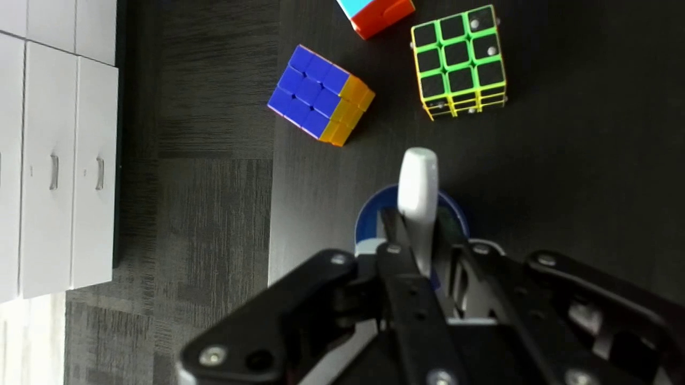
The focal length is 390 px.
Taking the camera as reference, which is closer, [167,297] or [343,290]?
[343,290]

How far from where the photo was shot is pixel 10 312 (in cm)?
209.1

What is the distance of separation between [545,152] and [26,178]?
1.559m

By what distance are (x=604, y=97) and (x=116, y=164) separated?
5.667 ft

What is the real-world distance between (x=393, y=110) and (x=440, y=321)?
0.956ft

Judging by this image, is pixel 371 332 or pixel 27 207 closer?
pixel 371 332

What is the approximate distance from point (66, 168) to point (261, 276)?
0.801 m

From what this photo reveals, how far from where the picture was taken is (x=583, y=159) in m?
0.295

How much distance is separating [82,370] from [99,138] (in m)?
1.153

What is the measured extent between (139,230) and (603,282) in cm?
187.2

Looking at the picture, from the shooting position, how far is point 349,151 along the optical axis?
37.6 centimetres

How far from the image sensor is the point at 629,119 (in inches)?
11.22

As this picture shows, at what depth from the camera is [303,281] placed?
0.359 feet

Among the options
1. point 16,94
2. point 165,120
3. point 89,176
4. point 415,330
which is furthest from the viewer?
point 165,120

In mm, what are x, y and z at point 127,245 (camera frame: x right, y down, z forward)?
(-963, 228, 1740)

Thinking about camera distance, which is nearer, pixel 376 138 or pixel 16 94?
pixel 376 138

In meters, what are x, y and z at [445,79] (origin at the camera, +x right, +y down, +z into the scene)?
(0.071, -0.081, 0.280)

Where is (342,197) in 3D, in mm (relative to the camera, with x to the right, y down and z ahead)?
(-2, 3, 378)

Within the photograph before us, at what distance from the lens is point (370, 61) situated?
1.207 ft

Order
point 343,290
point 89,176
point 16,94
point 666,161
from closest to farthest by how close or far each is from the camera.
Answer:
point 343,290, point 666,161, point 16,94, point 89,176

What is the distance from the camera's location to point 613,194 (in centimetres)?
28.6

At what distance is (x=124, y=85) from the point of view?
174.5 centimetres

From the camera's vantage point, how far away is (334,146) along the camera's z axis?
383mm
